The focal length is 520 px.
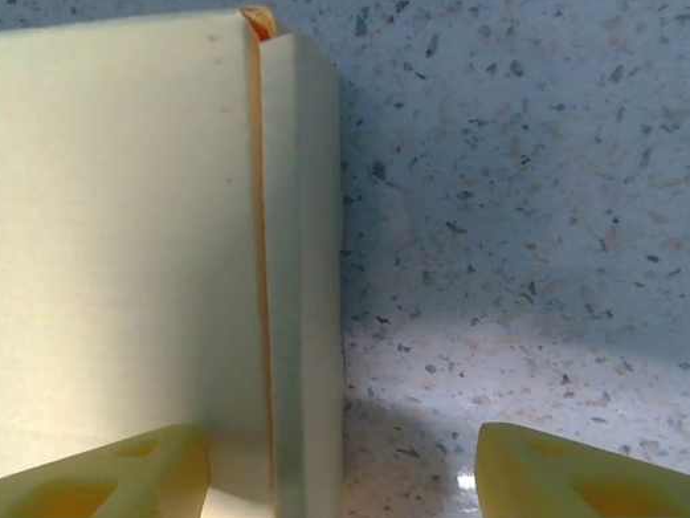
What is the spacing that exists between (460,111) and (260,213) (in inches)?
2.03

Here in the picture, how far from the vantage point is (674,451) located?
0.11 meters

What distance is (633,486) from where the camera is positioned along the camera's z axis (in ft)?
0.23

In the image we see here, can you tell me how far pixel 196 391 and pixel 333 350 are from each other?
0.105 ft

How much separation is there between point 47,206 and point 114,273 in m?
0.02

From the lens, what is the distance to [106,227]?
0.09 metres

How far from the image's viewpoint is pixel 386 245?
0.392 feet

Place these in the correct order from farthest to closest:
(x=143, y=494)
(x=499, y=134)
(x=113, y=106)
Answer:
(x=499, y=134)
(x=113, y=106)
(x=143, y=494)

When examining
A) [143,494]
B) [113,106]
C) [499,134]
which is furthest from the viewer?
[499,134]

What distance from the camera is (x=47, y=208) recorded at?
3.79 inches

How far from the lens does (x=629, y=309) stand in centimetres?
11.1

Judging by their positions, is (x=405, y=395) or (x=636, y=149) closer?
(x=636, y=149)

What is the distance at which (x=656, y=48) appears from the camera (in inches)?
3.97

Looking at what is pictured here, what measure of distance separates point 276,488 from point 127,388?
34 millimetres

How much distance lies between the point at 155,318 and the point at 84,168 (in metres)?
0.03

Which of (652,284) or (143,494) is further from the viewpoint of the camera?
(652,284)

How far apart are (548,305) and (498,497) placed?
0.05m

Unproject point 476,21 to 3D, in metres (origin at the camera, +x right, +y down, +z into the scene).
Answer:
(0.027, -0.049, 0.107)

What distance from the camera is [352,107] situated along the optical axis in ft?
0.38

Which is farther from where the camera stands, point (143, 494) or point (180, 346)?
point (180, 346)

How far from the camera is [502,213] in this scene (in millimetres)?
113

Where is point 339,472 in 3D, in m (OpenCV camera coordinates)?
(-0.001, 0.052, 0.127)

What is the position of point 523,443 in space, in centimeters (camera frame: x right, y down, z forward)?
(2.8, 2.8, 8.0)
